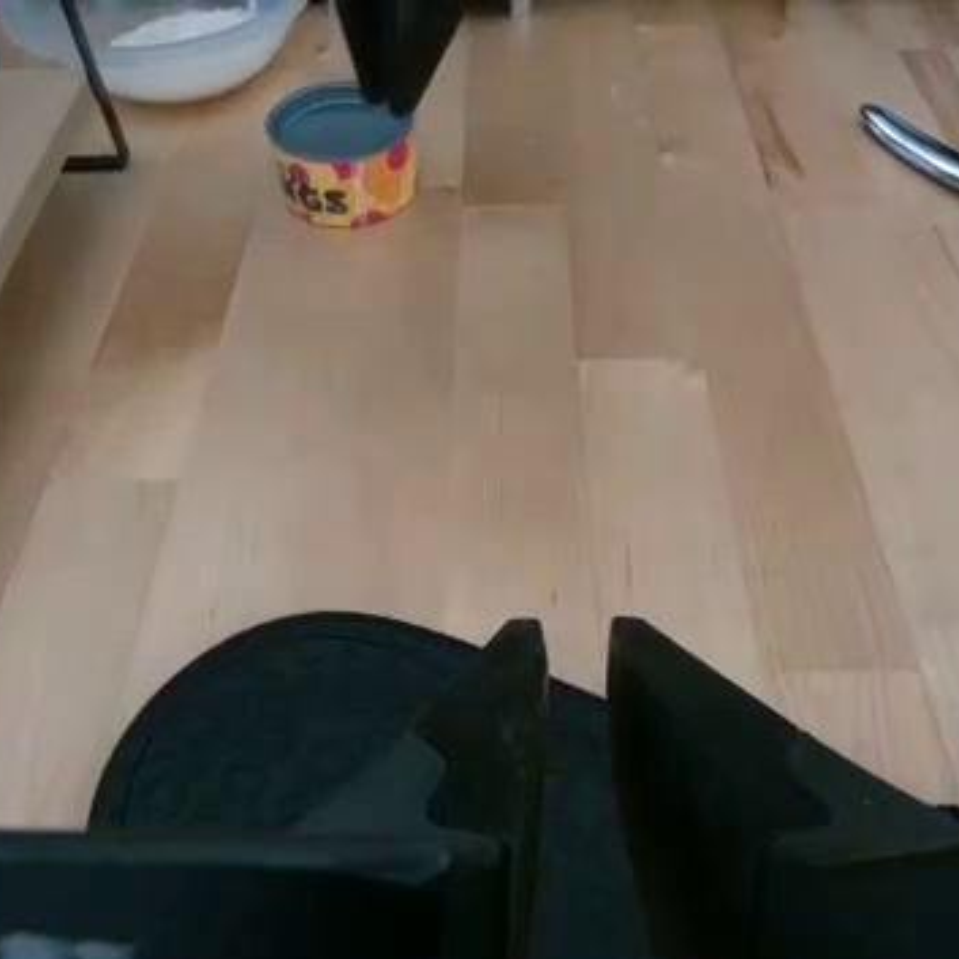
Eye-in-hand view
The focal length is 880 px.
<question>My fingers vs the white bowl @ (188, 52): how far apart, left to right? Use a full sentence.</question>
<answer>Centering the tool tip on the white bowl @ (188, 52) calls for a sideways translation of 15.7 cm left.</answer>
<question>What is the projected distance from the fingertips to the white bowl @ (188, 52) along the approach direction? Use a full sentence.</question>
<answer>Moving straight along its axis, the tool tip reaches the level of the white bowl @ (188, 52) after 37.5 cm.</answer>
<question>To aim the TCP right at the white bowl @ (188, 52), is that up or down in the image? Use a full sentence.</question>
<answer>To be aimed dead at the white bowl @ (188, 52), I should move in my camera view up.</answer>
